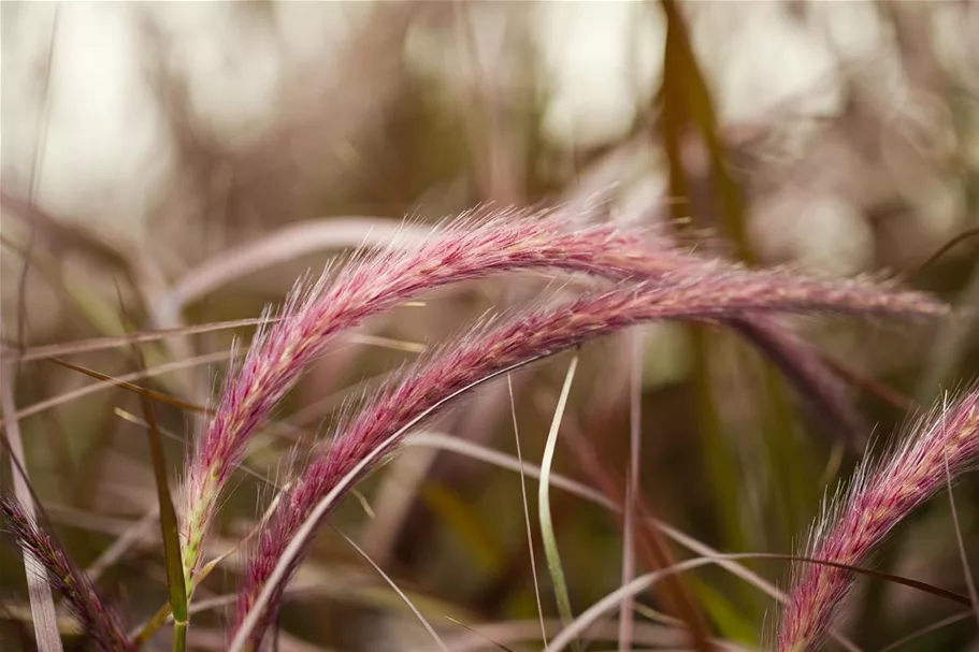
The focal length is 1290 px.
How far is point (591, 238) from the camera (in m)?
0.325
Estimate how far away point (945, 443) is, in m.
0.295
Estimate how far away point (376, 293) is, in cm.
29.8
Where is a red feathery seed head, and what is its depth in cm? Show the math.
Pixel: (534, 346)
Edge pixels: (260, 539), (926, 298)
Span in the image = √((926 - 260)² + (539 - 298)²) = 708 px
True span ≈ 17.0 cm
Depth = focal length · true span / span in the image = 1290 · 17.0 / 708 = 31.0 cm
